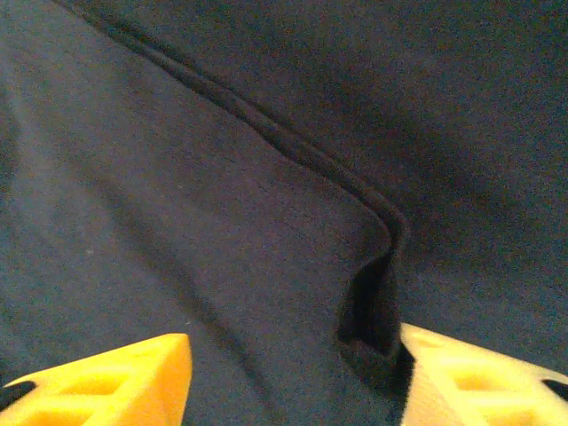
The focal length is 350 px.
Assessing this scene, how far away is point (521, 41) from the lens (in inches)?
3.55

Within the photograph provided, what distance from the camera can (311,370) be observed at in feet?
0.461

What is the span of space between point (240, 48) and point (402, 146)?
6.2 cm

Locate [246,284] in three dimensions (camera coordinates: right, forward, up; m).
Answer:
(-0.013, 0.140, -0.028)

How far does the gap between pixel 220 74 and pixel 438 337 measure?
4.06 inches

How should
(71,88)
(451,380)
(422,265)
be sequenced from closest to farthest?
(451,380) < (422,265) < (71,88)

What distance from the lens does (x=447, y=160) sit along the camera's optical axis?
4.07 inches

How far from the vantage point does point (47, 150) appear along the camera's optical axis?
0.508 ft

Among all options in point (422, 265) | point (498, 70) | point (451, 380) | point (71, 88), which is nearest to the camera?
point (451, 380)

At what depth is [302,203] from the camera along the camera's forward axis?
0.401 ft

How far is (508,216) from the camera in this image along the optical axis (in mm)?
102

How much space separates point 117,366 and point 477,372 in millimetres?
71

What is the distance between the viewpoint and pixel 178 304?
0.154 metres

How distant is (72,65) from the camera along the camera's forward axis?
138 mm

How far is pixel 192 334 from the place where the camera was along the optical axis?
156 millimetres

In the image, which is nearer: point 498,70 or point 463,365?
point 463,365

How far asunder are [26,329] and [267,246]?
0.538ft

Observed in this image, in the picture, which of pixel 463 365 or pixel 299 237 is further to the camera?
pixel 299 237

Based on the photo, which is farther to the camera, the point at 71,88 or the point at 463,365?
the point at 71,88

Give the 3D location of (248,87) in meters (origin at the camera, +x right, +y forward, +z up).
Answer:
(-0.011, 0.117, 0.043)

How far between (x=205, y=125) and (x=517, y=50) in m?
0.097

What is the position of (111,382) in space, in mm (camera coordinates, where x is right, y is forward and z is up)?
(-34, 69, -34)

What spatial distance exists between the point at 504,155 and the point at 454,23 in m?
0.039
